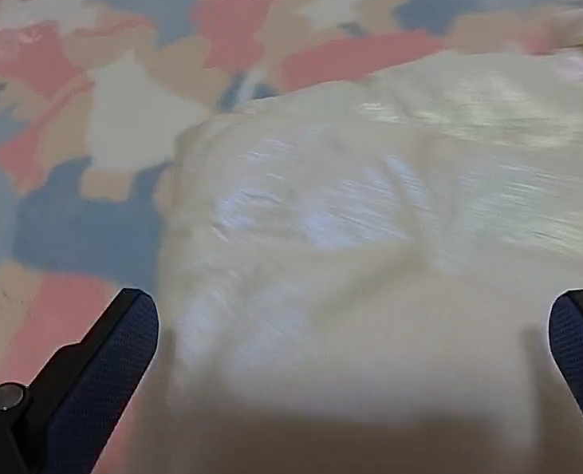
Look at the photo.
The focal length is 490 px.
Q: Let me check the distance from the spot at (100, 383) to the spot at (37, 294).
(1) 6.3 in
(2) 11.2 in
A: 1
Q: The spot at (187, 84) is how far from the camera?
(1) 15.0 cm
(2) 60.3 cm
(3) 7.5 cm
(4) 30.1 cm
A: 4
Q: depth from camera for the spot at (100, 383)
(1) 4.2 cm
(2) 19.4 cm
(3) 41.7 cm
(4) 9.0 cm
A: 4
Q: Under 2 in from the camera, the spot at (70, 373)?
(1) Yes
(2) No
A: 2
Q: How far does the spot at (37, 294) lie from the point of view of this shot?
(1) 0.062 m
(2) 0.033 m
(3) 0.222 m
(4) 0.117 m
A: 3
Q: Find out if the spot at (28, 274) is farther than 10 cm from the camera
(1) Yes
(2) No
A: 1
